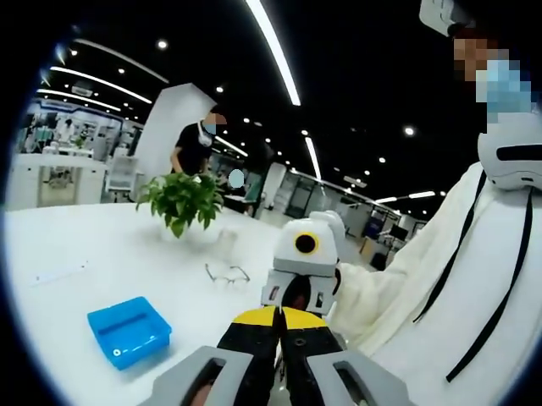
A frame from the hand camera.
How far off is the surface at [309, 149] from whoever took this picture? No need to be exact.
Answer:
Somewhere near 460 cm.
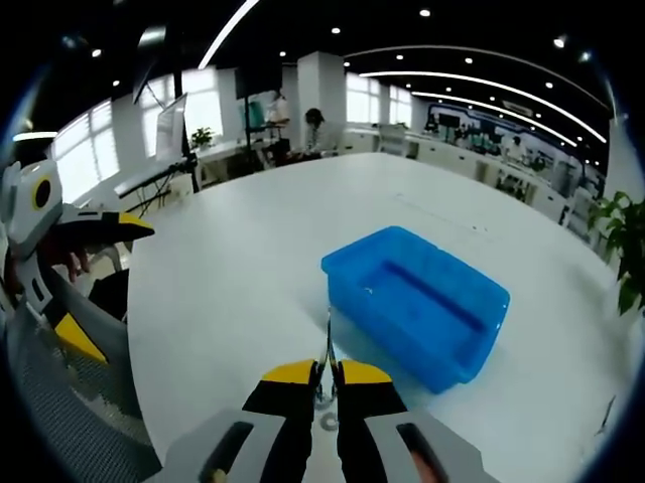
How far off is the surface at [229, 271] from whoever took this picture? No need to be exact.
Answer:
Somewhere near 27 cm.
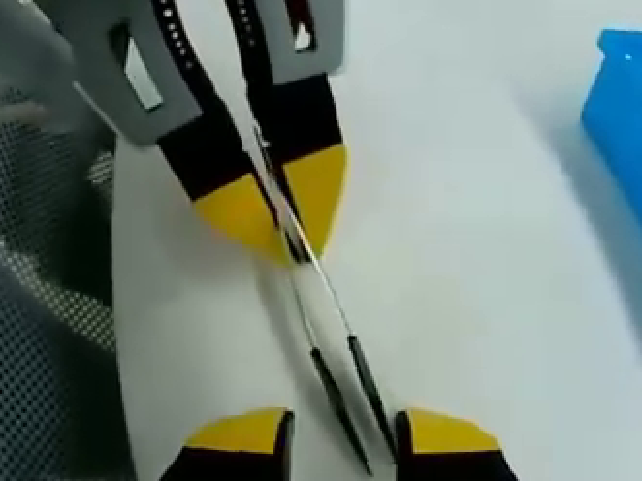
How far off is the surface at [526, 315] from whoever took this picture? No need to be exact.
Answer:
Somewhere near 14 cm.
